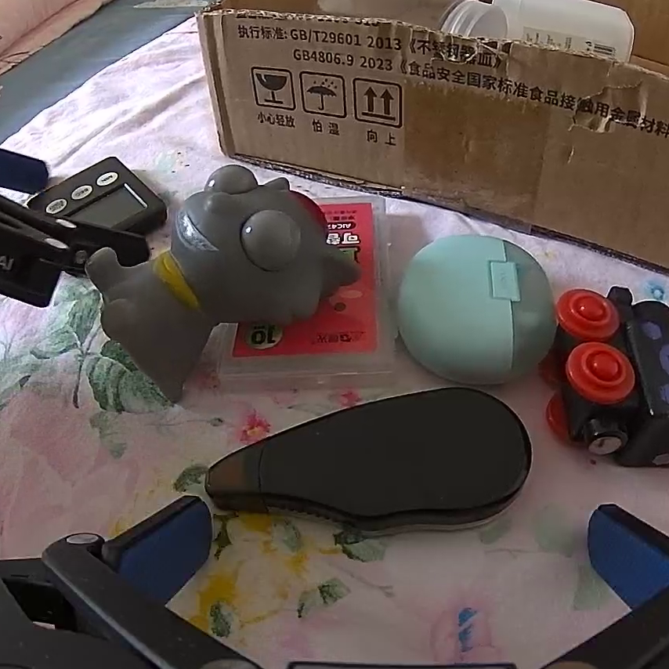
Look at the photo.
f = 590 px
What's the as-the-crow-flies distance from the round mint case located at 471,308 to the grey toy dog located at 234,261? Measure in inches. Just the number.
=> 3
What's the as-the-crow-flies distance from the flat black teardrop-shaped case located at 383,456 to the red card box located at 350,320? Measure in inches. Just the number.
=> 2
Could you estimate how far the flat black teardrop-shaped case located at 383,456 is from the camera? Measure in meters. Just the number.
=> 0.15
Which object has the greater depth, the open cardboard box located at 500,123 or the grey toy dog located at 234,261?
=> open cardboard box
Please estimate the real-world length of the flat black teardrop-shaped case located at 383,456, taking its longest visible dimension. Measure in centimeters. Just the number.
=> 9
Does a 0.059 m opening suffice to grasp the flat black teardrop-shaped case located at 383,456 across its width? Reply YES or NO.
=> YES.
